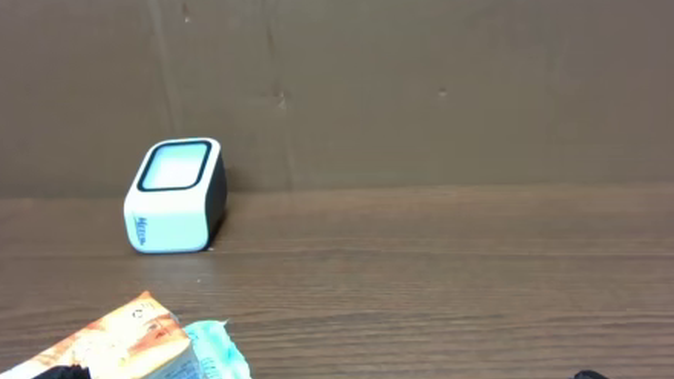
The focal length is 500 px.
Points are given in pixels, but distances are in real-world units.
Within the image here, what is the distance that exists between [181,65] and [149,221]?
8.28 inches

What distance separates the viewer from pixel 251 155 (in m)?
0.642

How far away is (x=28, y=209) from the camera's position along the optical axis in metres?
0.680

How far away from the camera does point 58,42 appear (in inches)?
24.55

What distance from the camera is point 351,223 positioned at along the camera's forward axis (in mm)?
553

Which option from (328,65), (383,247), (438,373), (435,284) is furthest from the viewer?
(328,65)

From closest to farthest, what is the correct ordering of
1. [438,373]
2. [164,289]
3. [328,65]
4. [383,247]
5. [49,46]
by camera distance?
[438,373] → [164,289] → [383,247] → [328,65] → [49,46]

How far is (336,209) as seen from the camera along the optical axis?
590 millimetres

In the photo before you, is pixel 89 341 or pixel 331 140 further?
pixel 331 140

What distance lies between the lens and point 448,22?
1.785ft

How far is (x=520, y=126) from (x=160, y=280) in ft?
1.399

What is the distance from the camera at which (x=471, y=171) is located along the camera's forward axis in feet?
1.991

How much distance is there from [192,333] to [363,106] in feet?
1.349

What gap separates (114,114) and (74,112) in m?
0.059

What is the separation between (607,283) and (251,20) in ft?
1.479

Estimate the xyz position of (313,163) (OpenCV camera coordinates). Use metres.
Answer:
(-0.031, -0.032, 0.634)

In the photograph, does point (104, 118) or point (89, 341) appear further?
point (104, 118)

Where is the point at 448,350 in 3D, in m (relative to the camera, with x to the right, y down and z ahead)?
(0.080, 0.117, 0.356)

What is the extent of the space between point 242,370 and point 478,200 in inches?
16.63

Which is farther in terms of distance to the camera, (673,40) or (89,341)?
(673,40)

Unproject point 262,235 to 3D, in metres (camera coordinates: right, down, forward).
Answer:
(-0.082, 0.051, 0.545)

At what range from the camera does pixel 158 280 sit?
48.0 cm

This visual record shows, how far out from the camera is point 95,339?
0.194 metres
